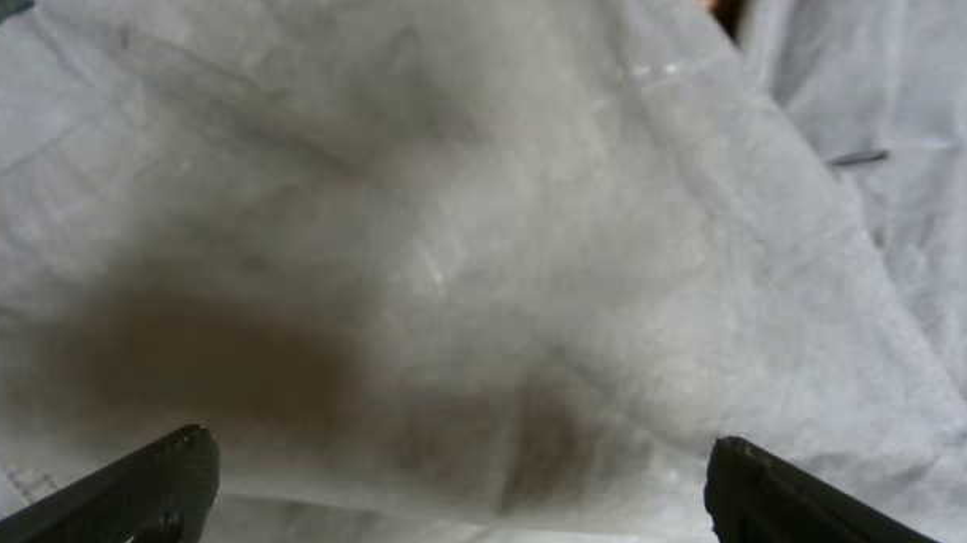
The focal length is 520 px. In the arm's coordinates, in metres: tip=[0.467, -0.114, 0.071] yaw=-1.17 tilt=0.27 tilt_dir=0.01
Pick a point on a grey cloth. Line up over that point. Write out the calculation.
Grey cloth: pixel (464, 272)
Going straight down, the gripper lands at: (438, 327)
Error right in the picture ≈ 0.008 m
Error up in the picture ≈ 0.018 m
Picture right, in the arm's axes = (cos(yaw), sin(yaw)) = (cos(-1.17), sin(-1.17)) = (0.390, -0.921)
Picture up, in the arm's axes = (-sin(yaw), cos(yaw)) = (0.921, 0.390)
Move = error right × picture right + error up × picture up = 0.008 × (0.390, -0.921) + 0.018 × (0.921, 0.390) = (0.020, 0.000) m
New position = tip + move = (0.467, -0.114) + (0.020, 0.000) = (0.487, -0.114) m
Length of the move = √(0.020² + 0.000²) = 0.02000 m
Lined up to begin with (within 0.02 m)? 0.02000 ≥ 0.02, so no
